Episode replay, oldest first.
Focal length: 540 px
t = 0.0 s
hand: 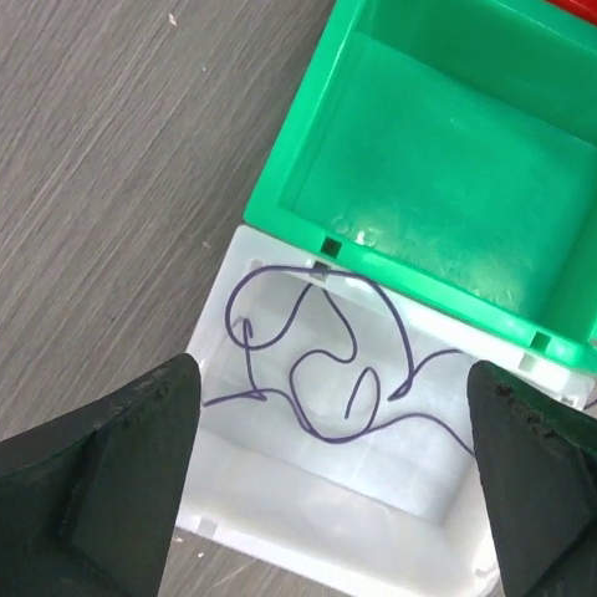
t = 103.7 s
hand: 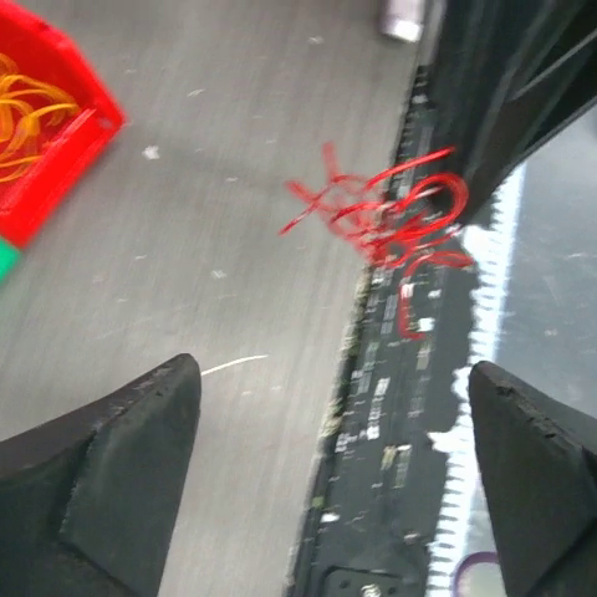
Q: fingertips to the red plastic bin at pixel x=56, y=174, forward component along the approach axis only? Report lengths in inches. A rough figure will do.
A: Roughly 8 inches
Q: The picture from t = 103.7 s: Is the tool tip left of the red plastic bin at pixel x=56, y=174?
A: No
